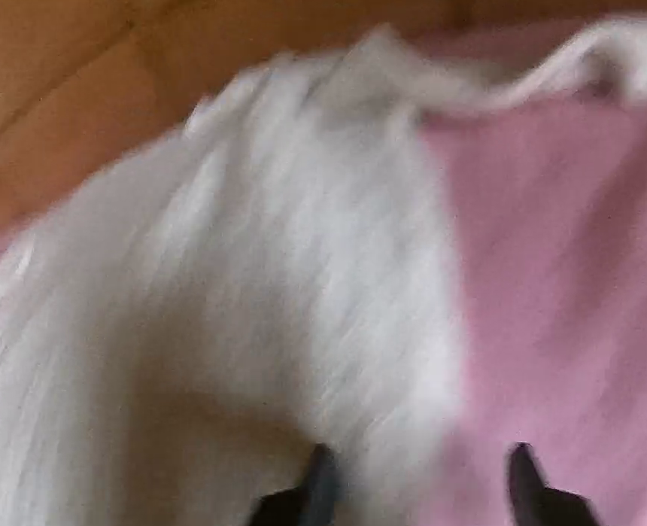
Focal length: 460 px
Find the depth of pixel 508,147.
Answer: About 21.9 cm
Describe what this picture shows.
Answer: A blurry close-up shows a crumpled white cloth lying on pink fabric, with a brown surface behind and two dark gripper tips at the bottom.
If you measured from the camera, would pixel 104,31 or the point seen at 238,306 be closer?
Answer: The point seen at 238,306
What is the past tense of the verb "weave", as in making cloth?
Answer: The past tense of "weave" is "wove".
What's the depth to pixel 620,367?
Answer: About 12.7 cm
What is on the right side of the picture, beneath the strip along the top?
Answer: Pink fabric
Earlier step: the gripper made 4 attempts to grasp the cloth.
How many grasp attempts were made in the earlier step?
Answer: The gripper made 4 grasp attempts.
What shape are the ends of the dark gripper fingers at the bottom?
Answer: Narrow and tapered
